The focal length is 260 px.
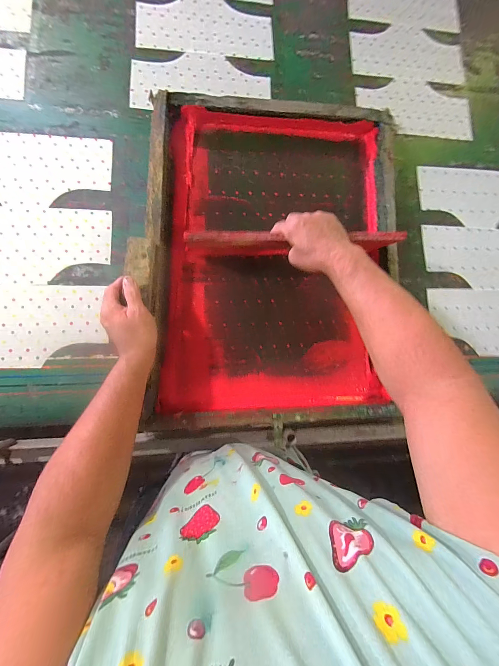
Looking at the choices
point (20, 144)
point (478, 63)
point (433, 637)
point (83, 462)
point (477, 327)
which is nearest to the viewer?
point (433, 637)

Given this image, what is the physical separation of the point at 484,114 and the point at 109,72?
0.93 metres

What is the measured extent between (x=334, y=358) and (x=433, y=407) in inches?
11.12

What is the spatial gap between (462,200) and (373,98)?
0.34 m

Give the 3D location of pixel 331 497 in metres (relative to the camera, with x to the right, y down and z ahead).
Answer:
(0.085, 0.170, 0.282)

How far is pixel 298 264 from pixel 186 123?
0.41 m

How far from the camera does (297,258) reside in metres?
0.44

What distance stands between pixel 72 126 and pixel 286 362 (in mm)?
666

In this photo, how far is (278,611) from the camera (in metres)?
0.19

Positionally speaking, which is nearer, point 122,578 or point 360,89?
point 122,578

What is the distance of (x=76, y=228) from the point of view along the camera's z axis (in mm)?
522

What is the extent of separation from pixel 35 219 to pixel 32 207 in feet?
0.08

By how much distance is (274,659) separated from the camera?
0.17 metres

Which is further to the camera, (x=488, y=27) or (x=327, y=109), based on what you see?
(x=488, y=27)

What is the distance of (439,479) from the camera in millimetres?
233

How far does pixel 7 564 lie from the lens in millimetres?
262

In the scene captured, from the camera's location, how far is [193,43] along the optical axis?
592 mm

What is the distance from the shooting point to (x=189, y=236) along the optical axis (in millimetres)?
431

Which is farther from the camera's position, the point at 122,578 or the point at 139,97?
the point at 139,97

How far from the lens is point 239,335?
54.6 centimetres

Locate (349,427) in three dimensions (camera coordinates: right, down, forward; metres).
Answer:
(0.206, 0.192, 0.554)

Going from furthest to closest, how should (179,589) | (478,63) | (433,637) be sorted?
(478,63) > (179,589) > (433,637)

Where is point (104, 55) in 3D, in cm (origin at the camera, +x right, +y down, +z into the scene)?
(-31.8, -61.1, 56.0)
